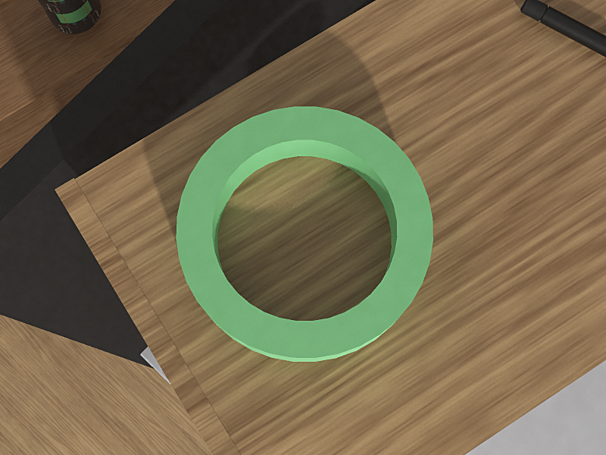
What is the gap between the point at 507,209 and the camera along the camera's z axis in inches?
15.68

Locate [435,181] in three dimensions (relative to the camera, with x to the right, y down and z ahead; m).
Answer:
(0.059, -0.020, 0.401)

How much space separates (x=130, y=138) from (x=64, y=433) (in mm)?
1167

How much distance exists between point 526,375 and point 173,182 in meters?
0.173

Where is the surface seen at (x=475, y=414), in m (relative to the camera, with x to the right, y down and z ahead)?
(0.072, 0.078, 0.380)

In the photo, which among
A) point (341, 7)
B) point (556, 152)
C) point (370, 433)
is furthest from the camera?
point (341, 7)

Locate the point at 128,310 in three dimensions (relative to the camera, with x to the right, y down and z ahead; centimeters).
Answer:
(-7.5, 3.6, 38.8)

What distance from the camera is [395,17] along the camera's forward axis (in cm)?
41.7

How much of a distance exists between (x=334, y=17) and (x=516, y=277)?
0.324 meters

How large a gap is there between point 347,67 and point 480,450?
660mm

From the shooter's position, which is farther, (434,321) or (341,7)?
(341,7)

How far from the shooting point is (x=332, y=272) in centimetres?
39.2

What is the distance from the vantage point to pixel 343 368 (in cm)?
38.4

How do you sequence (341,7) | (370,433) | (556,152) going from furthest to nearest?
(341,7)
(556,152)
(370,433)

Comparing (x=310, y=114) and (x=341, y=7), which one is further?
(x=341, y=7)

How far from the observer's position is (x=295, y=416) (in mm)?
380

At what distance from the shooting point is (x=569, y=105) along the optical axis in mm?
408

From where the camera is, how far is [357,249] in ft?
1.294

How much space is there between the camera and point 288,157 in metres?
0.403

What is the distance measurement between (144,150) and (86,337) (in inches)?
15.28

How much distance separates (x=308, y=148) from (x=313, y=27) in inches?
10.45

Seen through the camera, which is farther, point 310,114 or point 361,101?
point 361,101

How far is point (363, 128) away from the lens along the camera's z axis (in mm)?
381
